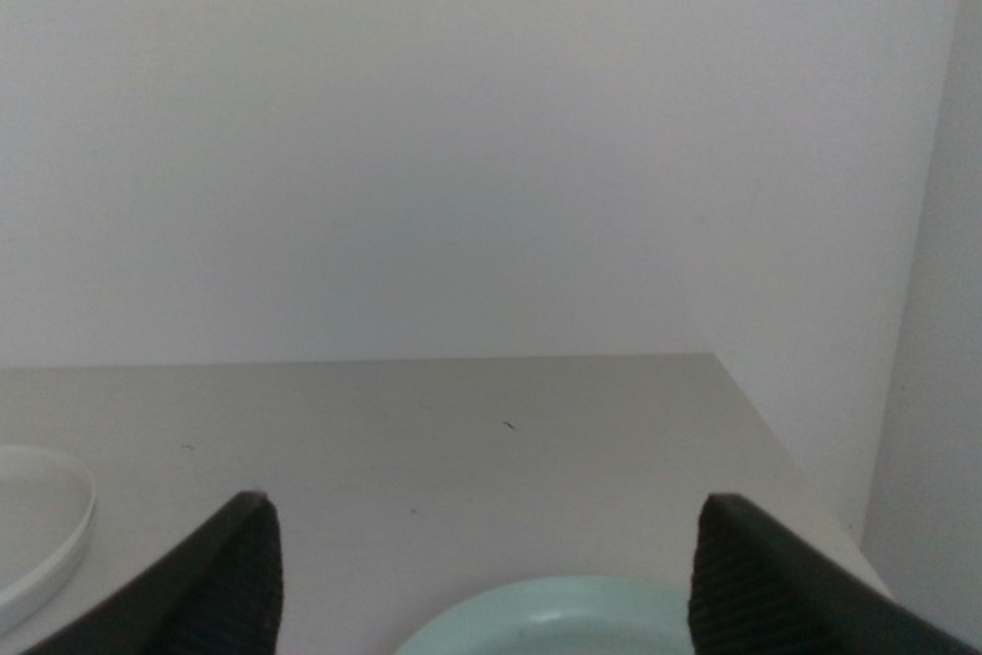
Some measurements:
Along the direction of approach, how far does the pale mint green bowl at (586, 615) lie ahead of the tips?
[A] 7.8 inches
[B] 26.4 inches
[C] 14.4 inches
A
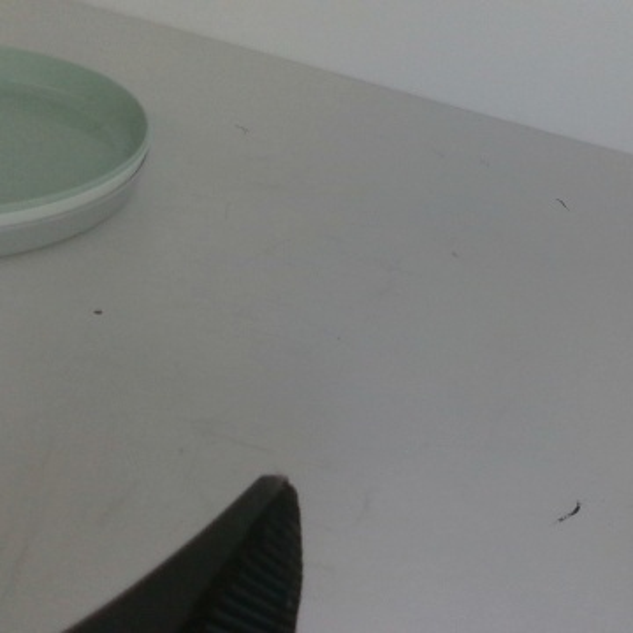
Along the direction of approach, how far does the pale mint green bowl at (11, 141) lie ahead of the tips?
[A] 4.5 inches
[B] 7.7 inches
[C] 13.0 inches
C
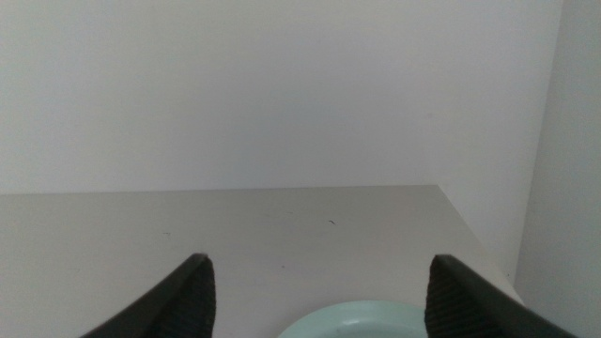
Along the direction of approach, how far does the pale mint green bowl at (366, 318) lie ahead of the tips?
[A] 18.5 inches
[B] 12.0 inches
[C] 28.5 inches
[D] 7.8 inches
D
